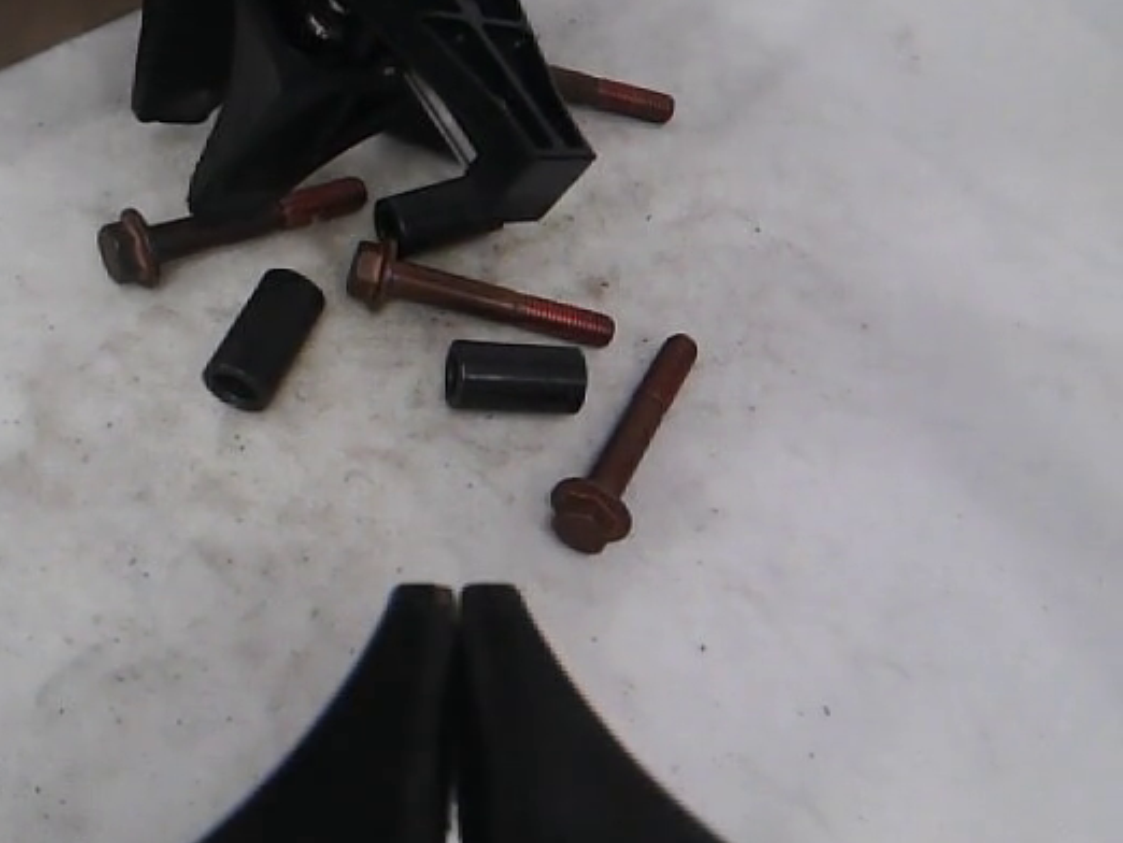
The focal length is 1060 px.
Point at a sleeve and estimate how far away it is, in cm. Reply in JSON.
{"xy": [513, 373], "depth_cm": 26.7}
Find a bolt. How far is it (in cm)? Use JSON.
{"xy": [622, 444], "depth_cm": 26.9}
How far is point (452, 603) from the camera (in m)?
0.11
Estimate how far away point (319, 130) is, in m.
0.24
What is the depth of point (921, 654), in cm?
26.5
